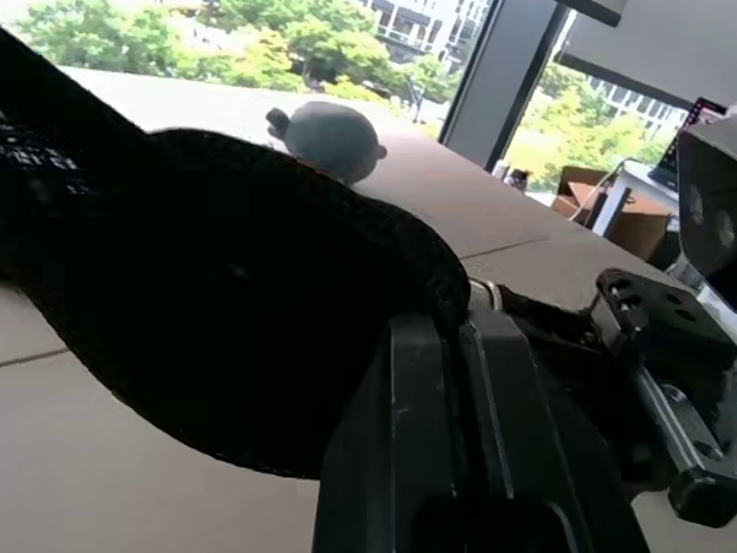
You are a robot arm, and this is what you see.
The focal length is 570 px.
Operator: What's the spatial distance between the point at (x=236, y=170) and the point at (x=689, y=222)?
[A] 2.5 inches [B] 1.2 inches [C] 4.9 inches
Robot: [C]
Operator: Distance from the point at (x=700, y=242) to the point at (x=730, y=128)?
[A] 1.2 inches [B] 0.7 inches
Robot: [A]
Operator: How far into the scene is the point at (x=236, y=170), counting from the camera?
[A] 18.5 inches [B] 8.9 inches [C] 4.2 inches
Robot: [C]
